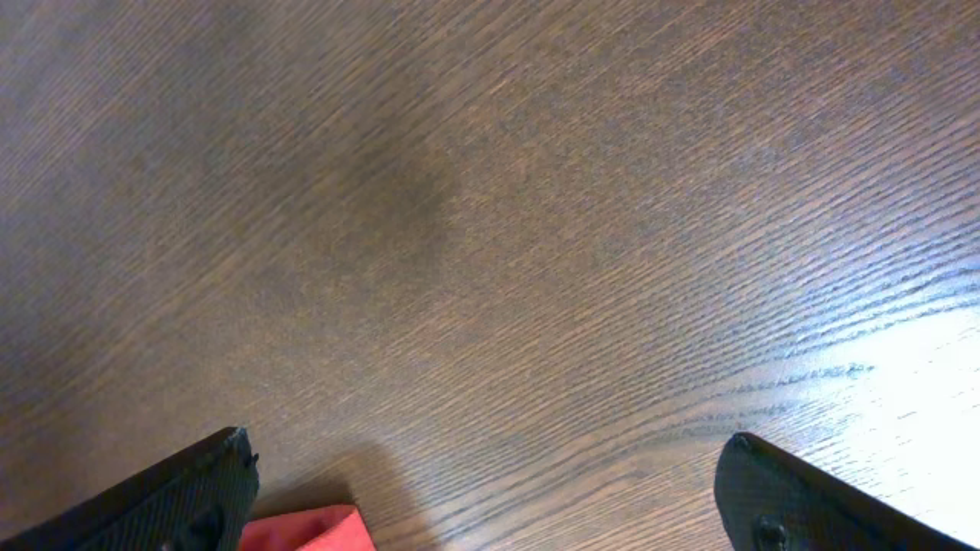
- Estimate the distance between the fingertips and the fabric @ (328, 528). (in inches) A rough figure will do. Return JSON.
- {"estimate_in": 7}
